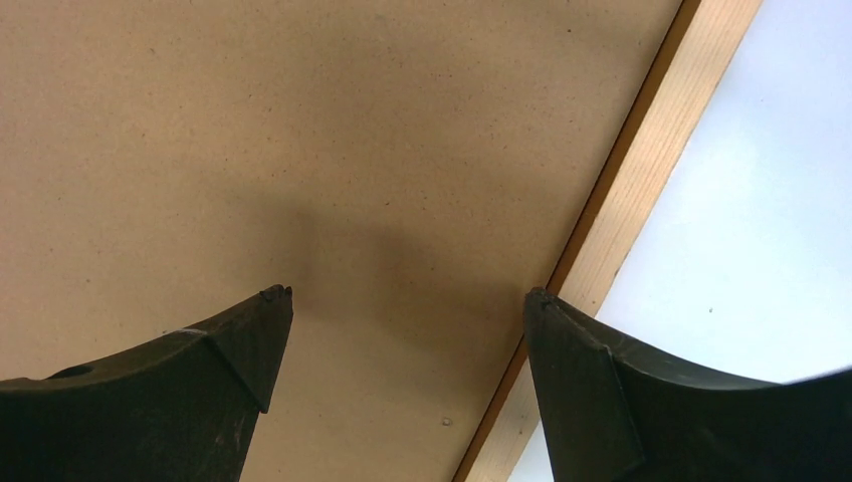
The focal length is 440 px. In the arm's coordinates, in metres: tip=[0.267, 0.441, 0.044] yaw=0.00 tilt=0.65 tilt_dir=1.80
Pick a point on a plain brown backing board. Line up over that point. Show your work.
Plain brown backing board: at (347, 151)
Going straight down, the gripper lands at: (415, 277)
Error right in the picture ≈ -0.024 m
Error up in the picture ≈ 0.049 m
Picture right, in the arm's axes = (cos(yaw), sin(yaw)) = (cos(0.00), sin(0.00)) = (1.000, 0.000)
Picture up, in the arm's axes = (-sin(yaw), cos(yaw)) = (0.000, 1.000)
Move = error right × picture right + error up × picture up = -0.024 × (1.000, 0.000) + 0.049 × (0.000, 1.000) = (-0.024, 0.049) m
Target = tip + move = (0.267, 0.441) + (-0.024, 0.049) = (0.243, 0.490) m
Length of the move = √((-0.024)² + 0.049²) = 0.055 m
Lined up before moving (within 0.02 m)? 0.055 ≥ 0.02, so no
